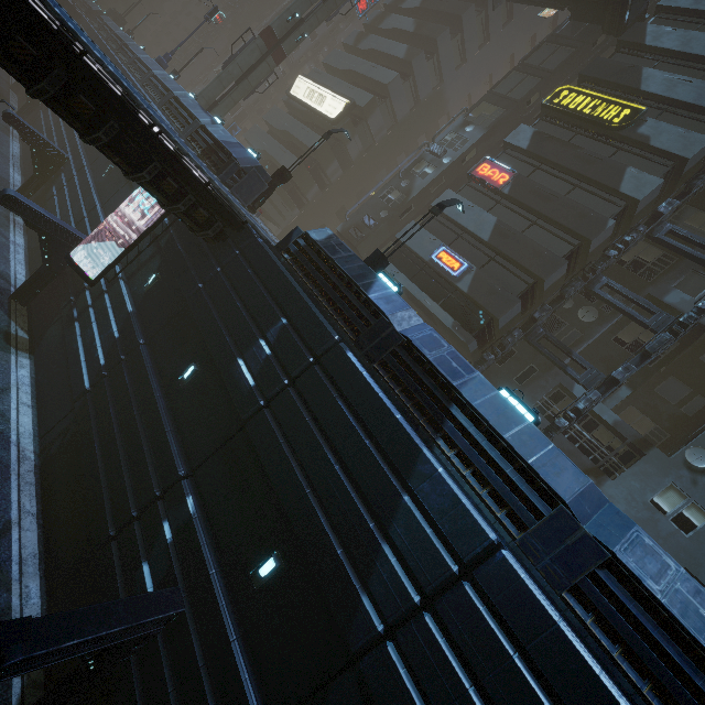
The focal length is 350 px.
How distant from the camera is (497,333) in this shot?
65.1 ft

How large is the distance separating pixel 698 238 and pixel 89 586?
27932mm

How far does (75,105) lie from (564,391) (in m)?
22.7

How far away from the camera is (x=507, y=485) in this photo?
7.43 meters

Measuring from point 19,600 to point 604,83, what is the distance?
35731mm

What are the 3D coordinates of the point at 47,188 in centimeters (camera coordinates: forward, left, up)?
(2420, 2091, 1123)

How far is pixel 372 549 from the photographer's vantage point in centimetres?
738

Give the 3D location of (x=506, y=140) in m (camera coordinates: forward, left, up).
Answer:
(22.25, -9.70, 13.38)

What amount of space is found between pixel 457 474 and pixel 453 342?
14158 millimetres

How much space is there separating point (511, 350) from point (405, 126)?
94.8ft

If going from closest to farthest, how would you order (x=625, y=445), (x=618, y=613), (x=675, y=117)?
(x=618, y=613), (x=625, y=445), (x=675, y=117)

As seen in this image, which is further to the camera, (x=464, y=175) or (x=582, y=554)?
(x=464, y=175)

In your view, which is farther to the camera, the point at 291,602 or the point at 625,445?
the point at 625,445

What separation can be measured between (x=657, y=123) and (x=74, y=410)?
31.0 m

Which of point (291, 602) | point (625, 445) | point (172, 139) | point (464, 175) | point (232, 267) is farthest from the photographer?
point (464, 175)

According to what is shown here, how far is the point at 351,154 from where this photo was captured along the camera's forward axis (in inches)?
1404

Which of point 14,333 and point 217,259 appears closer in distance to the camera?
point 217,259

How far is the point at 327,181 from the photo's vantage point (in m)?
36.6

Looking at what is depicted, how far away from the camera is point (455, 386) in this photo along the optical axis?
8516 millimetres

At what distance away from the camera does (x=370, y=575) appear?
7.21m

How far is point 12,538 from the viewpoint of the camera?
11.1m

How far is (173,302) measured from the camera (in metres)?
13.8

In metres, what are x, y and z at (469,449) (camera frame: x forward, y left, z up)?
(7.77, -2.59, -2.15)
